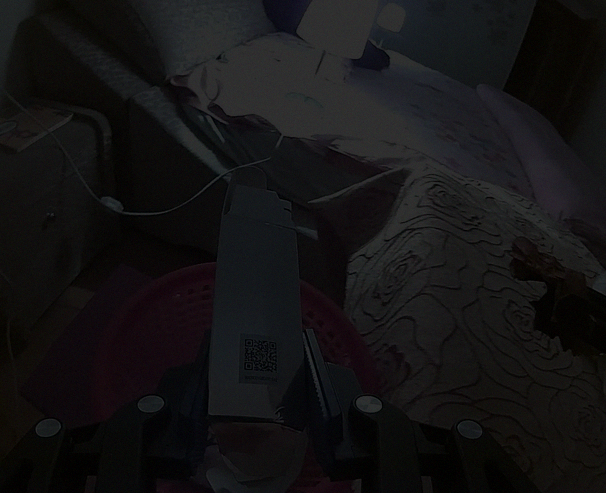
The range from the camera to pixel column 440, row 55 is two hundred ninety-four centimetres.
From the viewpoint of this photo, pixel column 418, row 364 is twenty centimetres away.
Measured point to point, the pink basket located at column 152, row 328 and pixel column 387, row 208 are thirty-one centimetres apart.
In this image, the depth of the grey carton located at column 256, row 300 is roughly eleven centimetres.
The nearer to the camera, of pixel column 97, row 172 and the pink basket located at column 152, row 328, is the pink basket located at column 152, row 328.
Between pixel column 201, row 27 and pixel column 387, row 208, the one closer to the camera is pixel column 387, row 208.
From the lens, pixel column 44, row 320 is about sixty-nine centimetres away.
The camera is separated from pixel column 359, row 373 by twenty-five centimetres.
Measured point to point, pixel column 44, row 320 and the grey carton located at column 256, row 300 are ninety centimetres apart.
